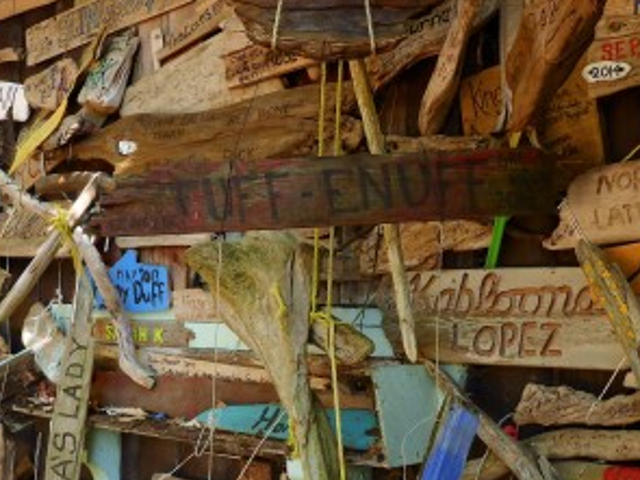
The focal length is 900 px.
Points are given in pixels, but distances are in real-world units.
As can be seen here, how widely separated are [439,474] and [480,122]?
1.26 meters

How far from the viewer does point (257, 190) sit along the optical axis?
2655 mm

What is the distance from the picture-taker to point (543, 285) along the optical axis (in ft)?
10.1

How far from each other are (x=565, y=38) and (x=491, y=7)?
805 mm

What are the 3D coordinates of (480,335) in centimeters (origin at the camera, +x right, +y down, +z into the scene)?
(56, 34, 318)

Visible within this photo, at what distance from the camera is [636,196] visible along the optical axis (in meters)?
2.87

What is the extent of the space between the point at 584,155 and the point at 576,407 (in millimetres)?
829

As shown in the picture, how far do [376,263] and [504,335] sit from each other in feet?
1.97

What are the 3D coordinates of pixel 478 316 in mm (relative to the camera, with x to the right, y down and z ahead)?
(558, 271, 3208)

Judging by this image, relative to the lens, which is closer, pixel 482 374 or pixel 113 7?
pixel 482 374

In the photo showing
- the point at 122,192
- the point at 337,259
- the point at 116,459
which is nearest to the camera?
the point at 122,192

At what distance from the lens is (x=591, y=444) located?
2902mm

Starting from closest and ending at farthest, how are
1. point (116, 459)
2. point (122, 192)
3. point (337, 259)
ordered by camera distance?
1. point (122, 192)
2. point (337, 259)
3. point (116, 459)

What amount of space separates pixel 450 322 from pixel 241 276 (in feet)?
2.58

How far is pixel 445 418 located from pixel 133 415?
183cm

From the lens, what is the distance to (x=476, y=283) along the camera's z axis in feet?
10.6

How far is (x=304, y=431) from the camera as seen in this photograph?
291 cm

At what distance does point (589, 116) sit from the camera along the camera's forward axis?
303 cm

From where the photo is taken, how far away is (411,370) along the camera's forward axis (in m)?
3.30

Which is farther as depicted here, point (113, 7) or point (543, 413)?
point (113, 7)

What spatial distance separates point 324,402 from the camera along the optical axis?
3.57 m

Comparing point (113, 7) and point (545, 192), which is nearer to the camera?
point (545, 192)

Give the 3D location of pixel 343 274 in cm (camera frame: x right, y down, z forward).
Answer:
(9, 14, 358)
